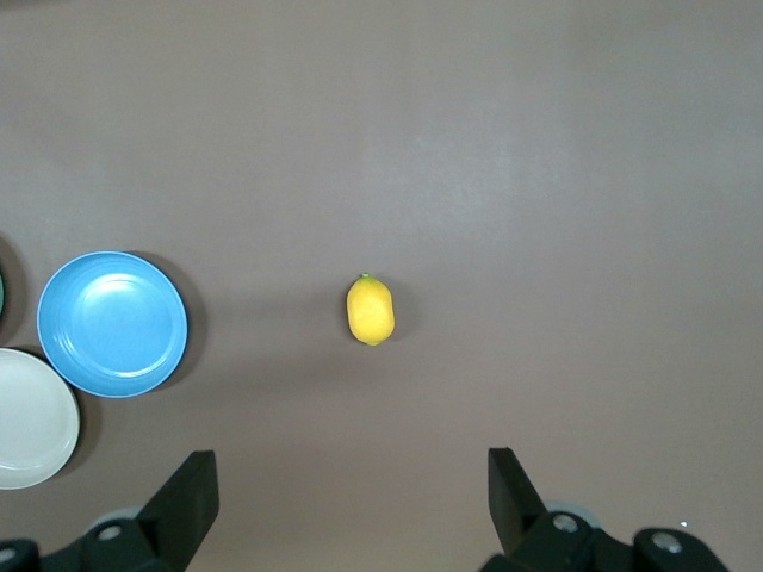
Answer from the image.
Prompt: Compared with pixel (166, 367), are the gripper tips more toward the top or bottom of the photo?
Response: Bottom.

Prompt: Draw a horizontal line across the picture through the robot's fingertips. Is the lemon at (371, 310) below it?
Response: No.

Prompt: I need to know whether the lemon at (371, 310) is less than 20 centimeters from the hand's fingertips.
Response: No.

